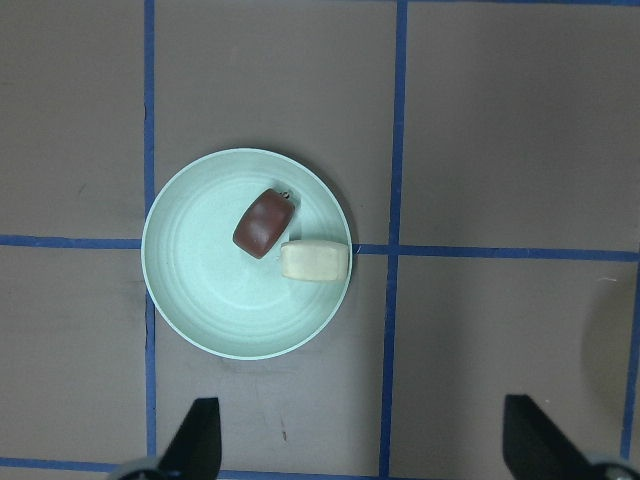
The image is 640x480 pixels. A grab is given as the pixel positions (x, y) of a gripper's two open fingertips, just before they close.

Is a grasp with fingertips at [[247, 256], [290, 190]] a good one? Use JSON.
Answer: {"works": true}

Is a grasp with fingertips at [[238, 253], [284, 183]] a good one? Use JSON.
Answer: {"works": true}

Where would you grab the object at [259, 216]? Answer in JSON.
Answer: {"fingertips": [[238, 253], [296, 191]]}

